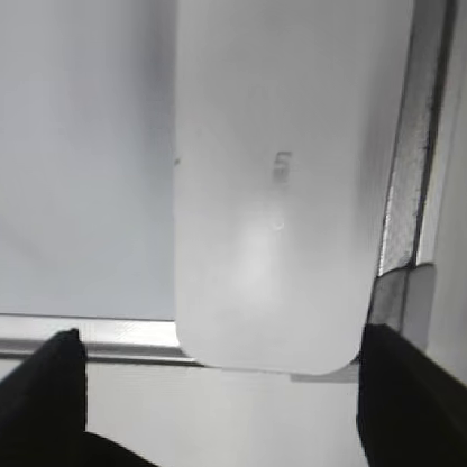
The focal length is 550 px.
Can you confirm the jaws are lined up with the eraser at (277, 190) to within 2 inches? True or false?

true

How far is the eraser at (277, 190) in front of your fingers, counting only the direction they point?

5.3 centimetres

